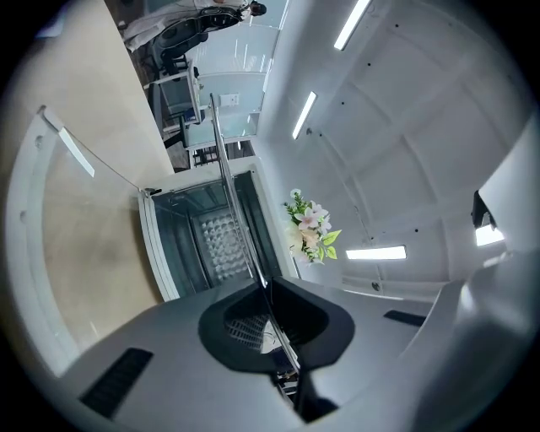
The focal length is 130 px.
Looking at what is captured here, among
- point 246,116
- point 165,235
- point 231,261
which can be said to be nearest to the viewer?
point 165,235

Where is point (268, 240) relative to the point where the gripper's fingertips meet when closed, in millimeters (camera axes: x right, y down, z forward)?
(-11, -1, 155)

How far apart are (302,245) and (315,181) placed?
3.85 meters

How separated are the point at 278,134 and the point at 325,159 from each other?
2.04 m

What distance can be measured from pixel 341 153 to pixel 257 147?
103.28 inches

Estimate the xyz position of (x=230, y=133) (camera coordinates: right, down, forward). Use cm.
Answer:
(-126.5, -265.8, 361.0)

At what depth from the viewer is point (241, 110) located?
9.587 feet

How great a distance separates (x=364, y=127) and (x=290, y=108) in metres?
2.33

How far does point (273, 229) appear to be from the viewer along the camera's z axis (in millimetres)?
253

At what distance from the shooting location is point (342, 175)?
300.1 cm

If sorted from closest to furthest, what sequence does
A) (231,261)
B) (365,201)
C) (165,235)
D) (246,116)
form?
(165,235), (231,261), (365,201), (246,116)

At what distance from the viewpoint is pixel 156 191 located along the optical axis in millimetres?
200

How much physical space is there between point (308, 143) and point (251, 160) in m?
4.22

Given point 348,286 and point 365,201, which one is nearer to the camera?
point 365,201

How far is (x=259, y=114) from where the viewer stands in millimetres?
3252

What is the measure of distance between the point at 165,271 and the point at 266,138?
16.248 ft

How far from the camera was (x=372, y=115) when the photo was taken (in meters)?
1.73

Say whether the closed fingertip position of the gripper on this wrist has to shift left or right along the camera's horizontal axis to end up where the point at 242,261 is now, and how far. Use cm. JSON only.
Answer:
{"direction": "left", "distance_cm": 11.2}

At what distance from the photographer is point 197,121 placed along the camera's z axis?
2.09m

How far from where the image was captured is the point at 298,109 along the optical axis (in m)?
2.91

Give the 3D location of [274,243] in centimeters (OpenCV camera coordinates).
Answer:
(0.9, 5.5, 25.2)

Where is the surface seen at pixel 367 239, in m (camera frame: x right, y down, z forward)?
(2.409, 0.575, 2.693)

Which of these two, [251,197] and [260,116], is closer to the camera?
[251,197]

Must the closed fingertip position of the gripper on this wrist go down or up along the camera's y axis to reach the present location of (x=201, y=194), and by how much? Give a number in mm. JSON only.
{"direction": "up", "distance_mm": 106}

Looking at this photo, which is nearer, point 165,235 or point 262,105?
point 165,235

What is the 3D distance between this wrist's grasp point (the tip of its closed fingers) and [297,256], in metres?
0.29

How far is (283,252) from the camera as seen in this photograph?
0.25 m
